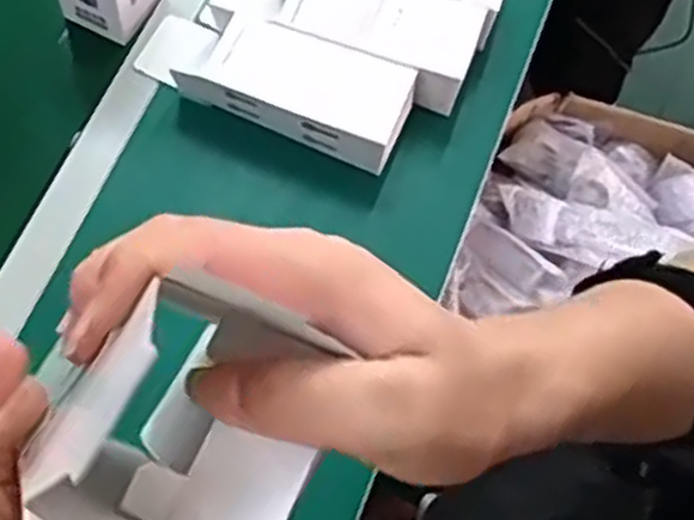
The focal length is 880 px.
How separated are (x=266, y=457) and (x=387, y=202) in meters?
0.52

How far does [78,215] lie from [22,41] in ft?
0.63

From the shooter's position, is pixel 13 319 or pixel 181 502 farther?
pixel 13 319

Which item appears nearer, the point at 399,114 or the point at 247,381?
the point at 247,381

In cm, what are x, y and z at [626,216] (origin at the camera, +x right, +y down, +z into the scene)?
(34.3, -5.7, 116.3)

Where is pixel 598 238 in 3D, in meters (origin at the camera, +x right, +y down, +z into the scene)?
(0.301, -0.029, 1.131)

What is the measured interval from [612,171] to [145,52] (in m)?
0.66

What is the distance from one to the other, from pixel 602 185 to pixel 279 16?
1.974 ft

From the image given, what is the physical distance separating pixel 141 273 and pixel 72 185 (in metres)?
0.56

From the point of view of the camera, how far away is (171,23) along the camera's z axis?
2.641 ft

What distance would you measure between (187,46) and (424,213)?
0.27 metres

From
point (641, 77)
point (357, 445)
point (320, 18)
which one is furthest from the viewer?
point (641, 77)

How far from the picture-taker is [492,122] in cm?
80.5

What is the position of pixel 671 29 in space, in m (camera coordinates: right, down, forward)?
(0.428, -0.310, 1.228)

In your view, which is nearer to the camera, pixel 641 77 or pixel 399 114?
pixel 399 114

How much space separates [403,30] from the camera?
2.425 feet

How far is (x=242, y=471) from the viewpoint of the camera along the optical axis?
0.27 meters

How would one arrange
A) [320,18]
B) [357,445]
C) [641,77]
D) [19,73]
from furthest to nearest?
1. [641,77]
2. [19,73]
3. [320,18]
4. [357,445]

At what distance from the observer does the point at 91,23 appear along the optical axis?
2.573ft

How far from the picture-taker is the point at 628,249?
112.5 cm

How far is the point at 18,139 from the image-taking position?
0.83 metres

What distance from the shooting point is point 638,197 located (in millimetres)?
1200

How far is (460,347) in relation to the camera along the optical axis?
0.893 feet
